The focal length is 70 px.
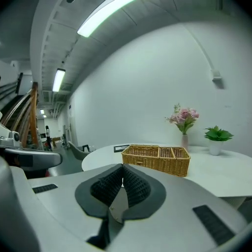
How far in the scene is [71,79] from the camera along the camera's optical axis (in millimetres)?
2052

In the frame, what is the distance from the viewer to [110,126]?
3.880 feet

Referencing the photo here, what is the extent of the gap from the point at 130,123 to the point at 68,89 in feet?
11.074

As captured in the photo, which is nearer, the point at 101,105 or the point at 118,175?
the point at 118,175

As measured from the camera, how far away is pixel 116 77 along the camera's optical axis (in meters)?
1.019

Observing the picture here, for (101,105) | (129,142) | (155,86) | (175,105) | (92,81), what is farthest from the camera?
(92,81)

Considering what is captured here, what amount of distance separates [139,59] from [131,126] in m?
0.879

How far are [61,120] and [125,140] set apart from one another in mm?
5007

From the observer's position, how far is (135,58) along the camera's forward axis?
79.7cm

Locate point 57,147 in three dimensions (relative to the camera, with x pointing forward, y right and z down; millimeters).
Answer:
(3557, -4265, 1347)

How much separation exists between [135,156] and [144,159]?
0.047m

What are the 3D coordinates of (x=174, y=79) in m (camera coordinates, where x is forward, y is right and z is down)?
(0.596, 0.472, -0.449)

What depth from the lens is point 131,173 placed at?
0.279 ft

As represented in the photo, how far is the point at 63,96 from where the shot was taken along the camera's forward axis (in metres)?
2.873

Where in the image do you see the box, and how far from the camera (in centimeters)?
[156,159], 29.5 centimeters

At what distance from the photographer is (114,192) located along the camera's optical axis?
0.078 m

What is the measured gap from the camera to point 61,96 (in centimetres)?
282.2

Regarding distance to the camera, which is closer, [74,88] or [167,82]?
[167,82]
